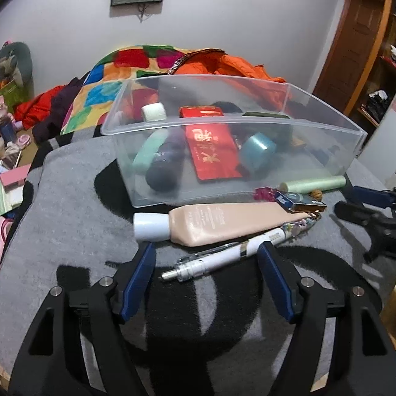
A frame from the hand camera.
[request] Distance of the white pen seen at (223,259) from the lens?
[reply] Approx. 4.6 inches.
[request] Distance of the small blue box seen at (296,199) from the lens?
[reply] Approx. 5.8 inches.
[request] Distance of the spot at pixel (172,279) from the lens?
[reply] Approx. 4.4 inches.
